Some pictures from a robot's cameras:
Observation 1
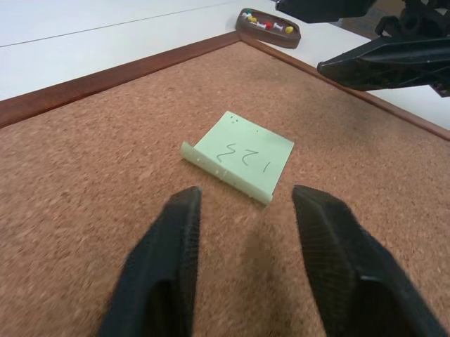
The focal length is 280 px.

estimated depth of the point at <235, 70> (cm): 24
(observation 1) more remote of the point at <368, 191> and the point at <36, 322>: point at <368, 191>
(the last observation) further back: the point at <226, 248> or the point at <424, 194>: point at <424, 194>
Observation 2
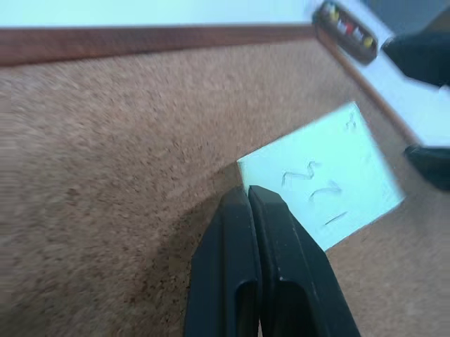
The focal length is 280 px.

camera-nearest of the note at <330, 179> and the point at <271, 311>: point at <271, 311>
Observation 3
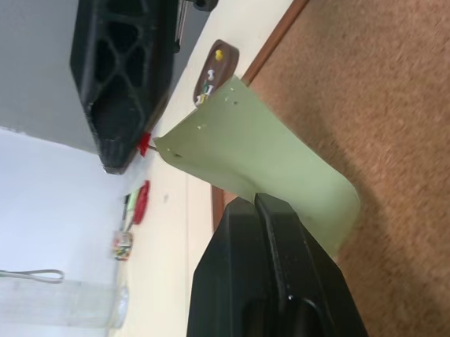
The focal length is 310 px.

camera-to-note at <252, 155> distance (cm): 13
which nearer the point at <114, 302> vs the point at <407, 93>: point at <407, 93>
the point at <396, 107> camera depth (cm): 13
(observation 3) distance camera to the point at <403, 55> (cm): 13
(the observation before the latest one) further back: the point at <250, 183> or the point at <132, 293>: point at <250, 183>
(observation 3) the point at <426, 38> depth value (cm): 13
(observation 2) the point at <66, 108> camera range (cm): 10
